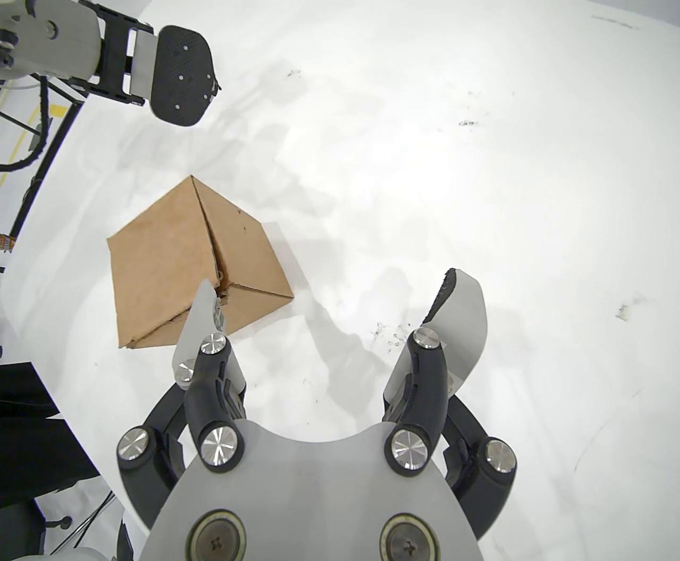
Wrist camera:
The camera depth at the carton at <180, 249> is 0.145 m.
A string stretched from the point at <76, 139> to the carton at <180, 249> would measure 0.428 m.
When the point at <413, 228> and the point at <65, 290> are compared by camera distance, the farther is the point at <65, 290>.
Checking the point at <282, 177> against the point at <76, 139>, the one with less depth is the point at <282, 177>.
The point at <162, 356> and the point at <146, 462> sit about 0.211 m from each other.
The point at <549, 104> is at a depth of 0.165 m.
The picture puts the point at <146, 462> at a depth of 0.064 m.
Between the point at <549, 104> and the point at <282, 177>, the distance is 0.214 m.
